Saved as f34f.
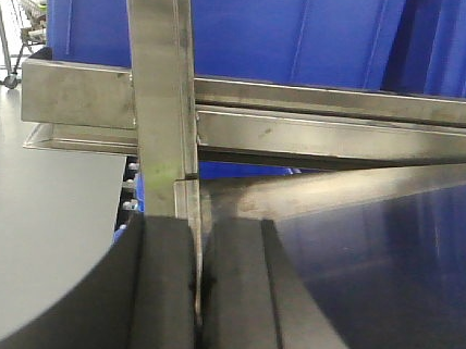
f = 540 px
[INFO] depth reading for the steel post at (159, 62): 51.7 centimeters
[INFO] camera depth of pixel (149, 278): 9.3 centimeters
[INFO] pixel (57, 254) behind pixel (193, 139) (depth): 95.1 centimeters
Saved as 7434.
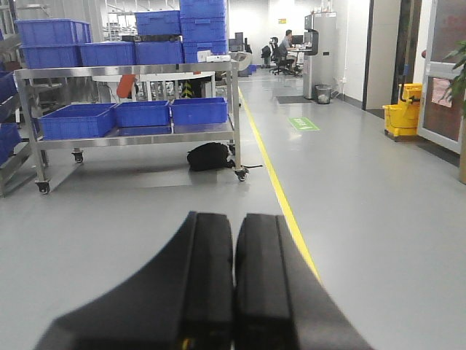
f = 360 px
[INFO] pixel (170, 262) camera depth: 8.4 centimeters
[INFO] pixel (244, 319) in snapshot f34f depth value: 8.4 centimeters
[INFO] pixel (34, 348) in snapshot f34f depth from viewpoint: 7.1 centimeters
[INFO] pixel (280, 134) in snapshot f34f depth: 57.8 centimeters
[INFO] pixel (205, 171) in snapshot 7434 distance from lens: 277.6 centimeters
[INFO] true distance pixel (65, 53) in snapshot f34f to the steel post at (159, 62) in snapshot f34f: 17.1 centimeters
